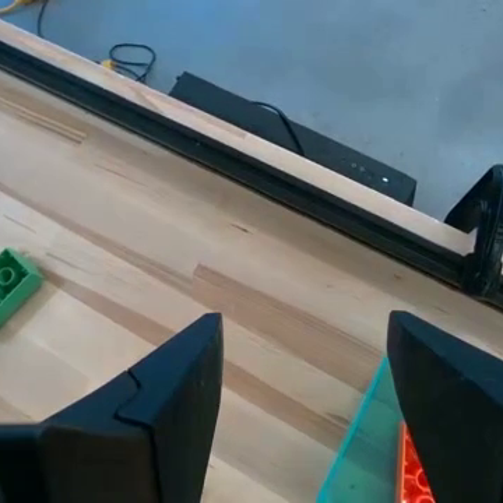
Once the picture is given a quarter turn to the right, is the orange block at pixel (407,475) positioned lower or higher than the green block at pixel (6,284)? Lower.
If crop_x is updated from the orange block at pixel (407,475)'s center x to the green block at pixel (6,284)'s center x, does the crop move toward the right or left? Left.
